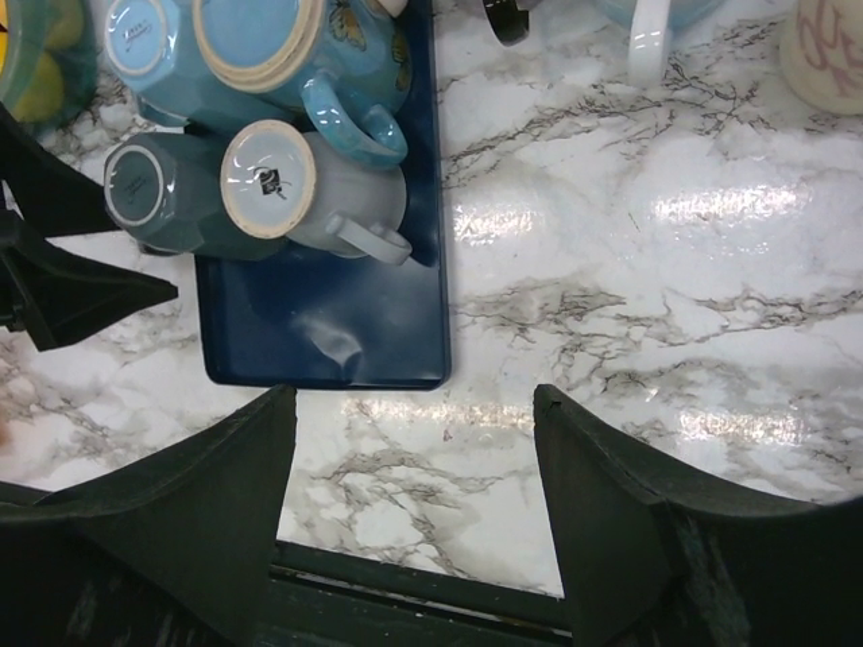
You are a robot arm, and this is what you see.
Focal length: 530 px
**What is the distance that the fingertips are from the blue tray at pixel (x=304, y=317), in cm?**
28.1

**Depth estimate for the mug at pixel (x=289, y=185), please. Give it in cm.**
30.2

**need to line the fingers up with the mug at pixel (x=289, y=185), which way, left or right?**
left

**Identify whether the small handle at pixel (x=382, y=151) is left or right of the gripper in the image.**
left

